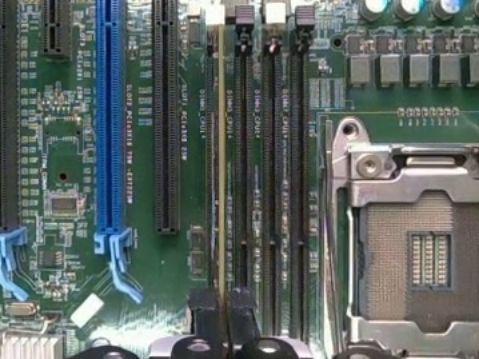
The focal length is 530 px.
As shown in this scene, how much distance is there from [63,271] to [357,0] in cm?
14.9

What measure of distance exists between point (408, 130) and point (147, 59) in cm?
9.9

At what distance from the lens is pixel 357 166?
194mm

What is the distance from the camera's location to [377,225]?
19.7 centimetres

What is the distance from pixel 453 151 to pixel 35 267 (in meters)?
0.160

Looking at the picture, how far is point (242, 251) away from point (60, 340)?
0.250 ft

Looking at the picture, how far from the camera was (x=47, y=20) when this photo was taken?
0.180m

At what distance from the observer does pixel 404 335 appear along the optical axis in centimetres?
20.0

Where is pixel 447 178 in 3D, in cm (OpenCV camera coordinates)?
(7.3, -0.1, 19.5)

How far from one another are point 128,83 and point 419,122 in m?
0.108

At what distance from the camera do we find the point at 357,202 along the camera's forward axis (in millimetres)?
194

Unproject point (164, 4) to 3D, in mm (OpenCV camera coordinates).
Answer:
(-27, -64, 185)

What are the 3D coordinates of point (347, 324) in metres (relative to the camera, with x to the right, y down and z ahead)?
(0.039, 0.052, 0.200)

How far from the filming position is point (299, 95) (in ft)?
0.636

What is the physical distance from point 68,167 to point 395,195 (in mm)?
120

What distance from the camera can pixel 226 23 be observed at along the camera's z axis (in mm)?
187

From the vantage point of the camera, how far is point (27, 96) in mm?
191

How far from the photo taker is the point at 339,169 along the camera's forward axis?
19.6 cm
